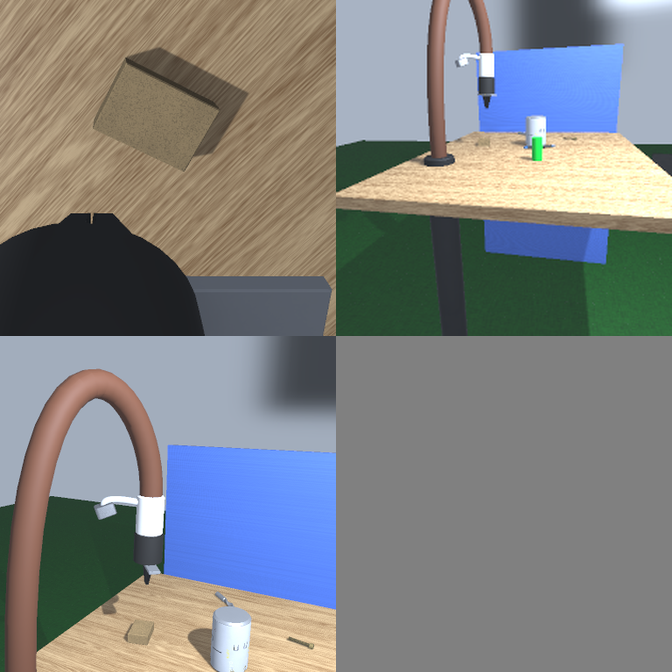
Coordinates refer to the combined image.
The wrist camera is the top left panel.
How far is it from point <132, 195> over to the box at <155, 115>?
6.8 centimetres.
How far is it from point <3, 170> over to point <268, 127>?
17.7 centimetres.
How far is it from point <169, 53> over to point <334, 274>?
20.6 centimetres.
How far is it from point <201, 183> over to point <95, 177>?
7.2 centimetres.
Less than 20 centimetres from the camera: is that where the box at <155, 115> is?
No.
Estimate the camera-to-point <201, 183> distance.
32.0 centimetres.
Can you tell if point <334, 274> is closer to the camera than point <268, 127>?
No.
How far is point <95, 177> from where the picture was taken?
31.0 centimetres.
